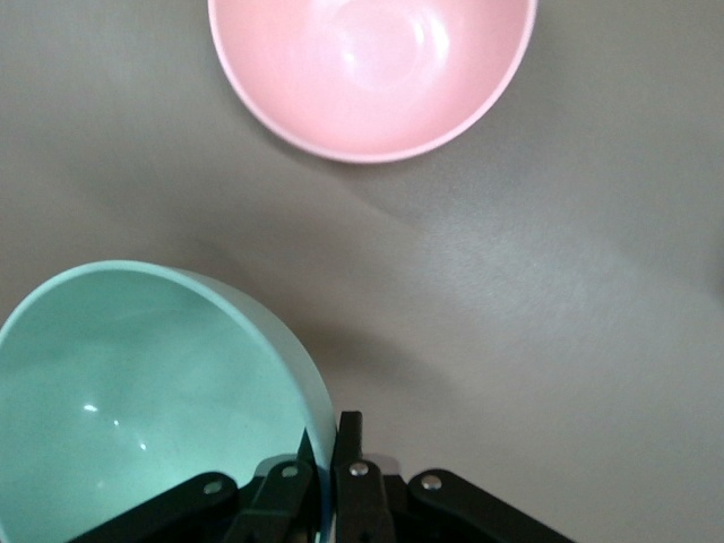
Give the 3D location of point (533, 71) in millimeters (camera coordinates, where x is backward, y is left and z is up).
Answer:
(-228, -89, 106)

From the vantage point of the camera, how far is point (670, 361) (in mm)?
241

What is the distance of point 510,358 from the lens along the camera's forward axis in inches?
9.60

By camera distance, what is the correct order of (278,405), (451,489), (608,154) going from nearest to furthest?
(451,489)
(278,405)
(608,154)

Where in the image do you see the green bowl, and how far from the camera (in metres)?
(136, 396), 0.181 metres

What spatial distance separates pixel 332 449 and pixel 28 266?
0.23m

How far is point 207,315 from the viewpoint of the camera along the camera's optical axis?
0.18 meters

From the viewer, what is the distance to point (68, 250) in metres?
0.25

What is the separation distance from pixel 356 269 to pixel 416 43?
12.2 centimetres

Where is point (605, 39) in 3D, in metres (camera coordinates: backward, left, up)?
(-0.225, -0.125, 0.122)

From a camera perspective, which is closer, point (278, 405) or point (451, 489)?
point (451, 489)

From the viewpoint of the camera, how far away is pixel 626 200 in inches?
9.17

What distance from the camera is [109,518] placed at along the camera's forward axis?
0.558 feet

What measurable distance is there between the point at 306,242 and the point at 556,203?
0.450ft

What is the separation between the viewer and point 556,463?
0.25m

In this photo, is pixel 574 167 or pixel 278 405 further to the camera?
pixel 574 167

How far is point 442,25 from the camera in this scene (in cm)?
21.7

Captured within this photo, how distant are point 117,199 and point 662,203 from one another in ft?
0.98
